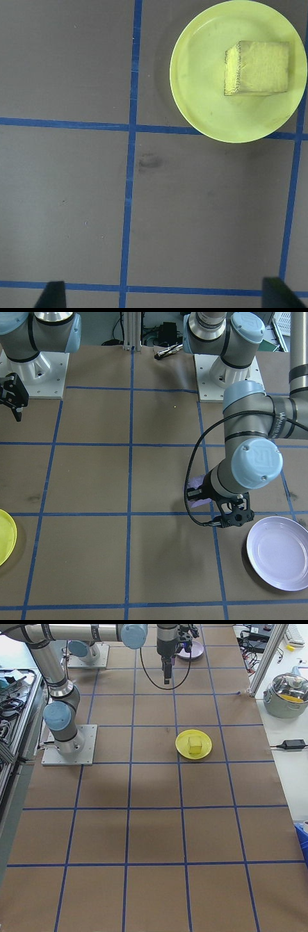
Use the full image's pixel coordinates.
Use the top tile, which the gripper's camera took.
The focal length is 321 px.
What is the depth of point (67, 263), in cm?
47.4
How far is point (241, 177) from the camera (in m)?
0.47
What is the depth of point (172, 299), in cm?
48.7
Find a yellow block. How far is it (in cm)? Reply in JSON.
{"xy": [258, 67], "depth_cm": 39.0}
